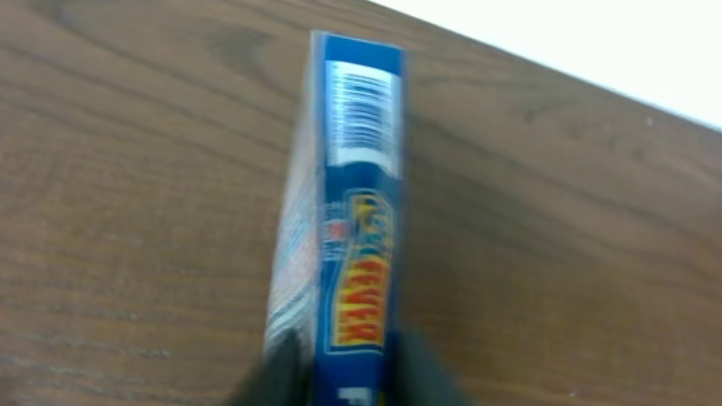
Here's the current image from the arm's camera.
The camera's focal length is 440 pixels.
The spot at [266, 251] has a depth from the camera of 195 mm.
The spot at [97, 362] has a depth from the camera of 156 mm.
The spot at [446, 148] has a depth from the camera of 257 mm.
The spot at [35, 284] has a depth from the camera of 161 mm.
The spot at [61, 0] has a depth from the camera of 224 mm.
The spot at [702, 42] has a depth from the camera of 288 mm.
